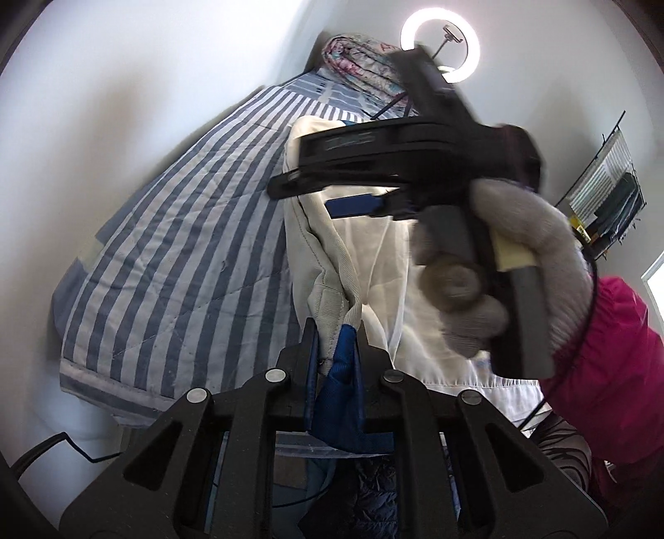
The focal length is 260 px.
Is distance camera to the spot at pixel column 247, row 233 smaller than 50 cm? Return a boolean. true
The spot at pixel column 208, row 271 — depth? The camera sees the spot at pixel column 208, row 271 at a depth of 21.7 cm.
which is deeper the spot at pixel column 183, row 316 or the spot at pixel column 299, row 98 Of the spot at pixel column 183, row 316 and the spot at pixel column 299, row 98, the one sitting further away is the spot at pixel column 299, row 98.
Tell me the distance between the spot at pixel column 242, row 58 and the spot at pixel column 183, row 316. The distance separating the spot at pixel column 242, row 58 and the spot at pixel column 183, row 316 is roughly 47.1 cm.
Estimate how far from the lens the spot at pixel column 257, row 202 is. In camera coordinates, the spot at pixel column 257, row 202 has a depth of 28.7 cm.
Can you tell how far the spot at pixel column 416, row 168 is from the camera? Along the camera's viewing axis, the spot at pixel column 416, row 168 is 10.1 cm out.
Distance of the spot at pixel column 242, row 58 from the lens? The spot at pixel column 242, row 58 lies at roughly 35.0 cm from the camera.
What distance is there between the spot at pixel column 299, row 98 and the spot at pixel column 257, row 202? Going straight from the spot at pixel column 299, row 98 to the spot at pixel column 257, row 202 covers 49.9 cm.
